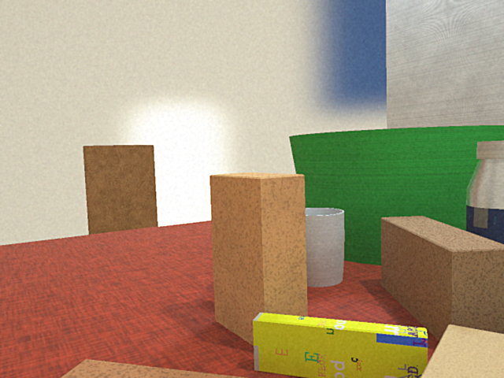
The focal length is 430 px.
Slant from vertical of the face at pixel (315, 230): 0 degrees
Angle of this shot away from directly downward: 85 degrees
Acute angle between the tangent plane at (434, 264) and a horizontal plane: 90 degrees
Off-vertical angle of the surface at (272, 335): 0 degrees
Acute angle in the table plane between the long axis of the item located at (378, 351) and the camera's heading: 71 degrees
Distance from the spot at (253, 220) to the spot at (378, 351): 95 mm
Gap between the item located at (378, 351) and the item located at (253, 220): 9 mm
